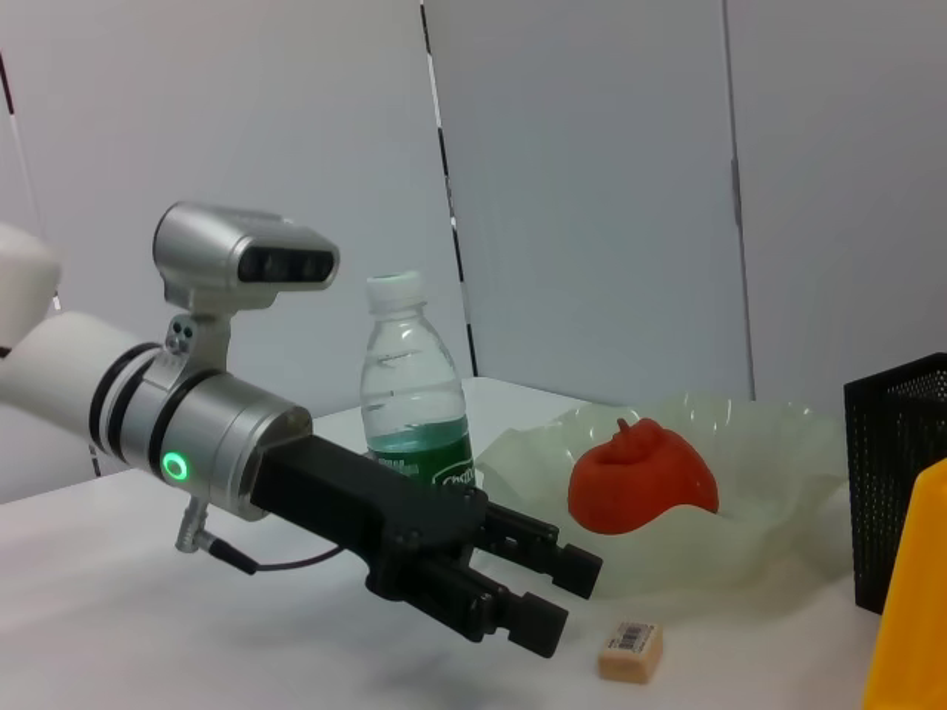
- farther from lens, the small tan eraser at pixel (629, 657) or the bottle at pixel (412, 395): bottle
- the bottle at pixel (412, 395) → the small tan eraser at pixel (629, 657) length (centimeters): 18.1
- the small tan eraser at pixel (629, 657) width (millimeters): 28
